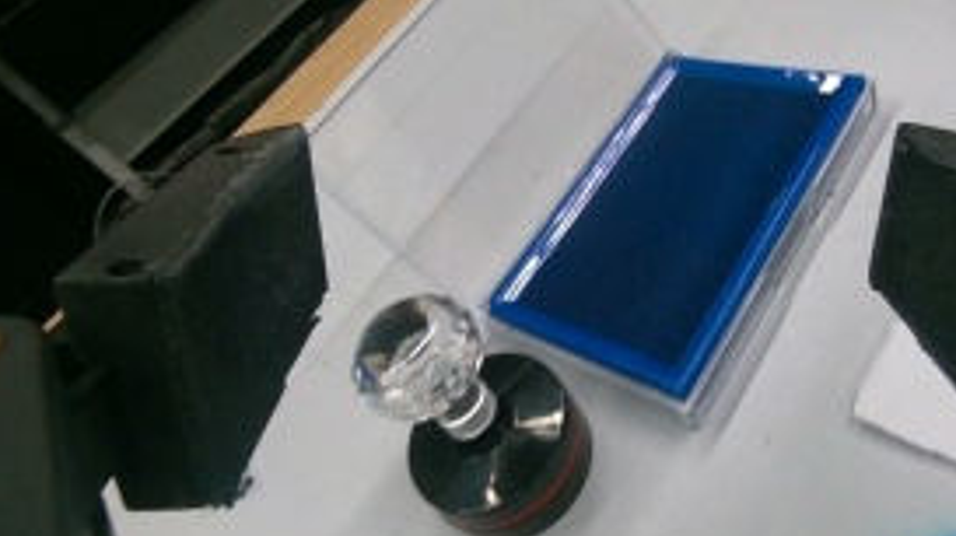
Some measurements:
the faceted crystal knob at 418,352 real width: 3.1 cm
